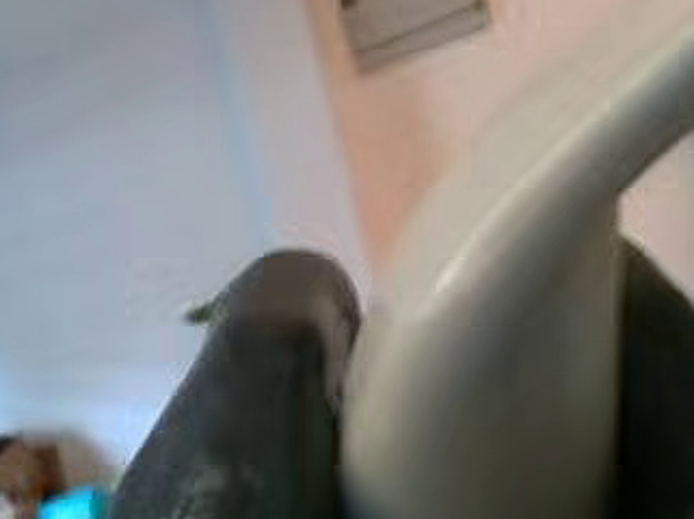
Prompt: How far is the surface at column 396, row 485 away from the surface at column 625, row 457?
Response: roughly 0.7 in

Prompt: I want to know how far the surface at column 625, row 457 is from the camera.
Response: It's about 2.5 in away.

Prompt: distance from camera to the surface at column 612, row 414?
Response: I'd estimate 2.4 in.

